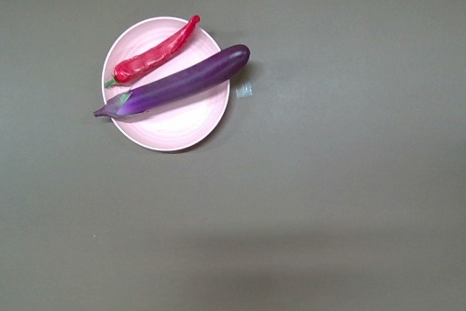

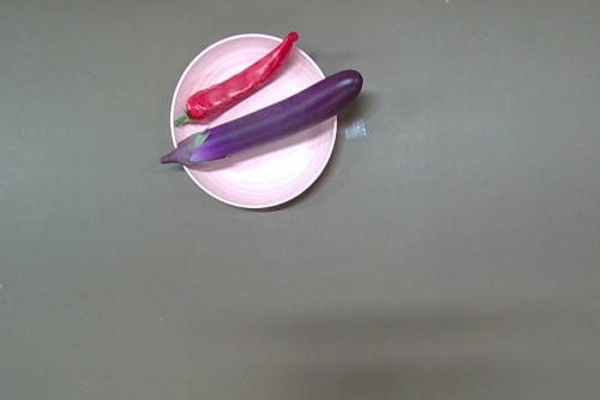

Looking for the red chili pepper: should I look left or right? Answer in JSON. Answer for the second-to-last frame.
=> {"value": "left"}
